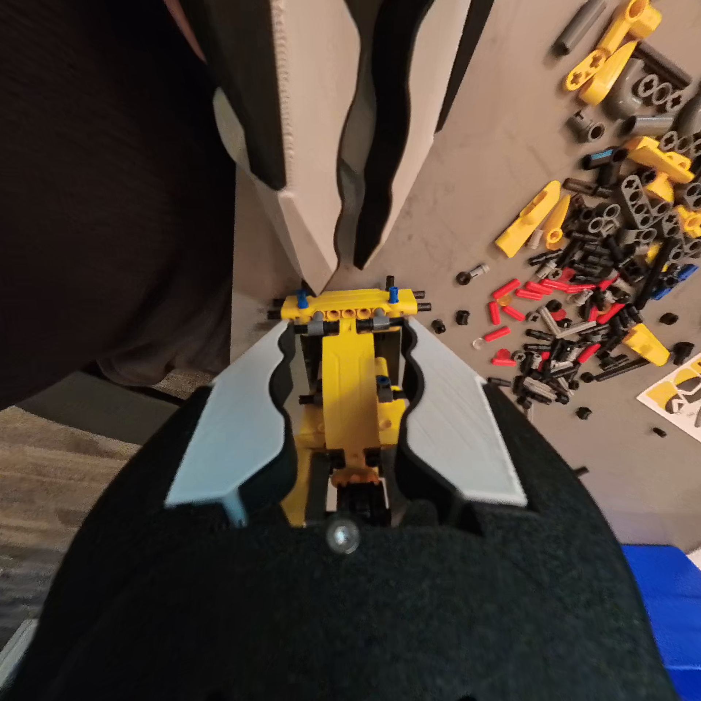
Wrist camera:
the small yellow building-brick model at pixel x=349, y=380 observed depth: 13.2cm.
the sticker sheet at pixel x=674, y=394 distance from lens: 22.5cm.
the spot at x=144, y=454 depth estimate: 7.1cm.
the blue bin at pixel x=668, y=607 observed depth: 28.4cm.
range delta the spot at x=31, y=616 minus the spot at x=279, y=280: 222.9cm.
camera range to the spot at x=59, y=31: 9.2cm.
deeper of the spot at x=79, y=42 and the spot at x=658, y=562: The spot at x=658, y=562.
the spot at x=495, y=537 depth: 5.6cm.
